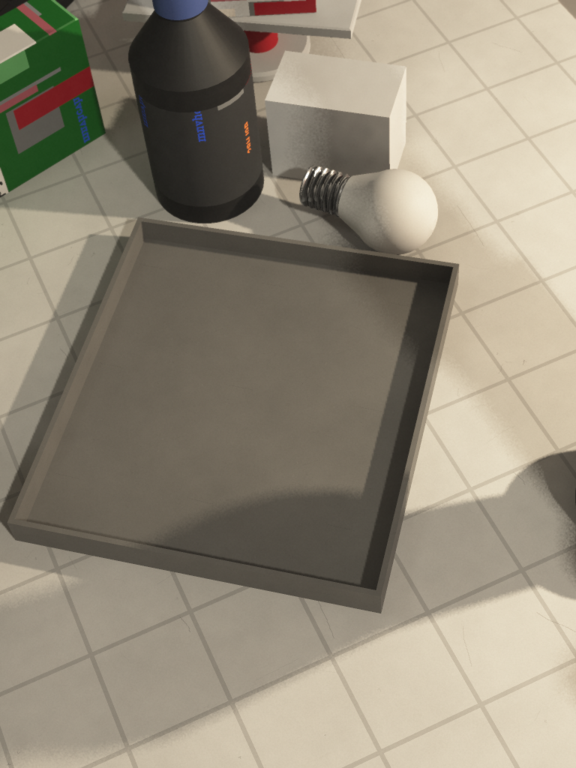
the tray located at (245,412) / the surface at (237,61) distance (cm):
19.4
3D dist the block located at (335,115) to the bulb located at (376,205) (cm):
6.5
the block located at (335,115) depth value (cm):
77.4
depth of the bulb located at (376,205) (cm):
74.8
